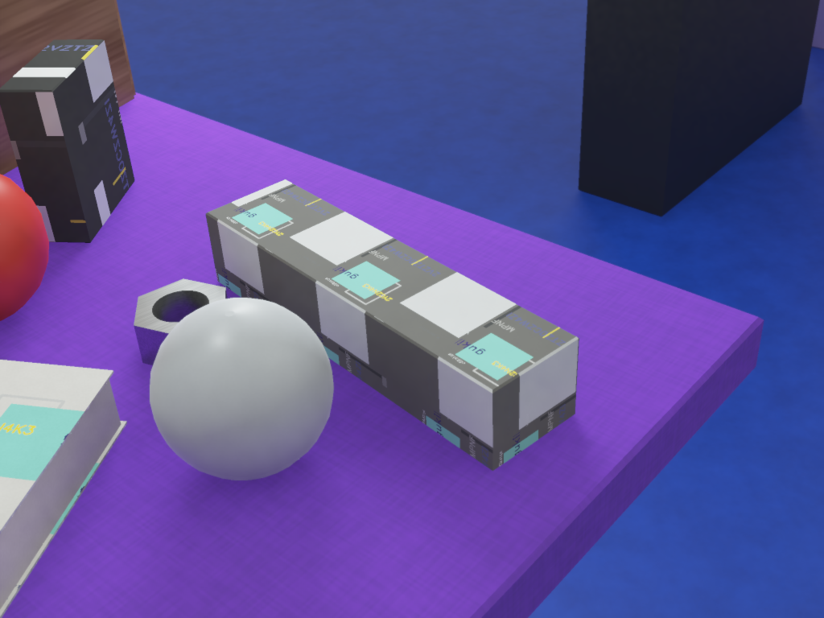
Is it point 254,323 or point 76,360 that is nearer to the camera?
point 254,323

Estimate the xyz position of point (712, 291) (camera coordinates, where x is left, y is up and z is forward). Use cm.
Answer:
(-50.4, 2.9, 175.9)

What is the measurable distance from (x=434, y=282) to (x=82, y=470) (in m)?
0.155

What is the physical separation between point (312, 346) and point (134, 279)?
0.175 meters

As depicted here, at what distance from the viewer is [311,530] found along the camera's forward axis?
37.1 cm

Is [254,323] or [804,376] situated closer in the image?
[254,323]

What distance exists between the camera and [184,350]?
1.185ft

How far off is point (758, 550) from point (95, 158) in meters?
1.020

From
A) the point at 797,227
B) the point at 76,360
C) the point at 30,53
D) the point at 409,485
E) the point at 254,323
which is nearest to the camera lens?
the point at 254,323

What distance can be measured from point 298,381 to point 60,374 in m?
0.108

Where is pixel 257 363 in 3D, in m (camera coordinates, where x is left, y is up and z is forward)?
(0.053, -0.018, 0.356)

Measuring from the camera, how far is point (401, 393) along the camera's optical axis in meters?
0.418

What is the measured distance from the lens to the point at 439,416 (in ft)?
1.324

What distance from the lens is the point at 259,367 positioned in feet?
1.167

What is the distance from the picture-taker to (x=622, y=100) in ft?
6.244

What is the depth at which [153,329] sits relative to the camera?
44.3 centimetres

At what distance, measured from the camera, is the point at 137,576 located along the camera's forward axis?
0.358 meters
